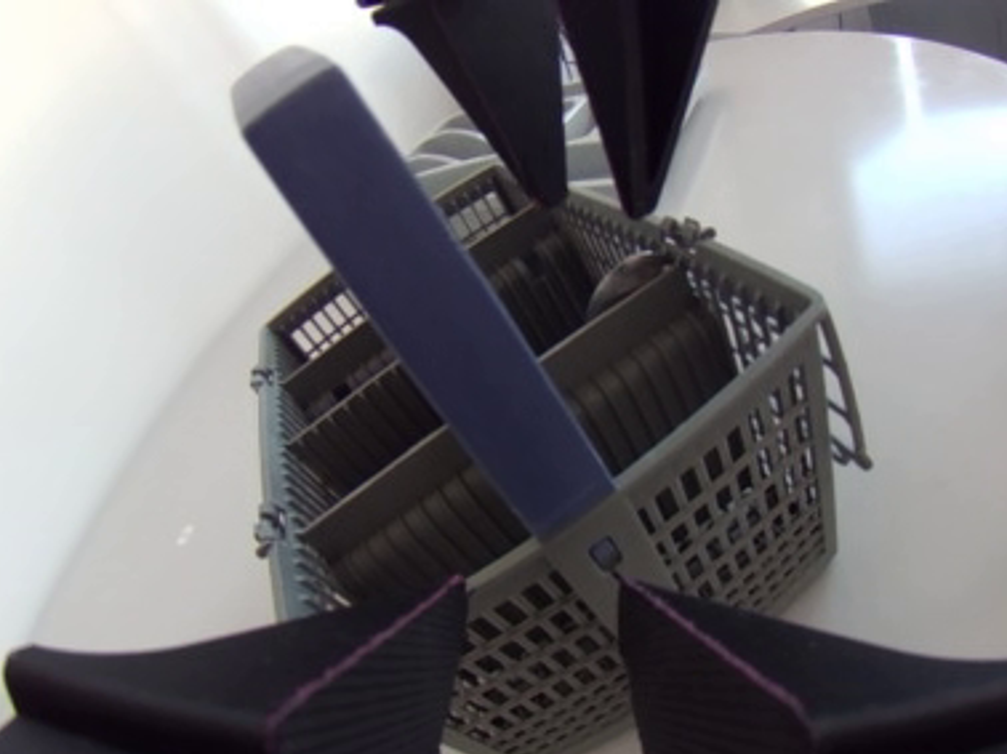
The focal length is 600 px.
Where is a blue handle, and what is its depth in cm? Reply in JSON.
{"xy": [326, 150], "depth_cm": 7.2}
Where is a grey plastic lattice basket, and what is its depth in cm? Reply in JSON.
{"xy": [691, 371], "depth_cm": 18.3}
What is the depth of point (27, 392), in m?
0.50
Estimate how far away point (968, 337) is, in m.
0.23
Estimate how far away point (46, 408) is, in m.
0.53
